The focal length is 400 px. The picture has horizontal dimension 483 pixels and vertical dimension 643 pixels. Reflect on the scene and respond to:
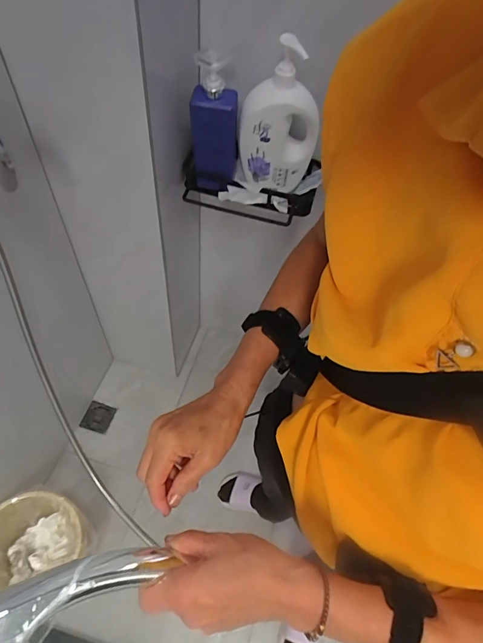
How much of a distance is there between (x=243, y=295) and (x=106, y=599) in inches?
36.79

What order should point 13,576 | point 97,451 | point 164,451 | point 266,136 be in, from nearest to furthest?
point 164,451 → point 266,136 → point 13,576 → point 97,451

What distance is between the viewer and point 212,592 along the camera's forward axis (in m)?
0.29

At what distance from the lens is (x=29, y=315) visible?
1.04 m

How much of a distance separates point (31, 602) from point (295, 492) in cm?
22.9

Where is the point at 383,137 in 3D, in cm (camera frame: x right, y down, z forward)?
(8.6, -11.1, 24.0)

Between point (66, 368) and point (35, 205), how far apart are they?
0.54m

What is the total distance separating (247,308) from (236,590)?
1.12 m

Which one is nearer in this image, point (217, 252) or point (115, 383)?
point (217, 252)

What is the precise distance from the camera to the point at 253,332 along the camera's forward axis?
409mm

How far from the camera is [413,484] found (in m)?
0.24

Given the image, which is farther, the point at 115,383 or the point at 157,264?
the point at 115,383

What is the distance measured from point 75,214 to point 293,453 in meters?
0.78

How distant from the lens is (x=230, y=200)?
87.6 centimetres

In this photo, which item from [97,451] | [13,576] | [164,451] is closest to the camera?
[164,451]

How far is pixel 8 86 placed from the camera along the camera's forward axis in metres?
0.79

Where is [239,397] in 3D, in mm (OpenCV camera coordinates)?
(-1, 73, 379)

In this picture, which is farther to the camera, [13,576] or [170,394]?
[170,394]

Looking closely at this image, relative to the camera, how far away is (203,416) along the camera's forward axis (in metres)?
0.36

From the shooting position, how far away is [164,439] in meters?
0.35

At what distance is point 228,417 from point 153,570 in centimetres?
13.3

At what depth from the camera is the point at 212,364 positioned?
1480mm

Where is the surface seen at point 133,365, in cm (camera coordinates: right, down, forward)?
(-37.3, 15.2, 137.6)
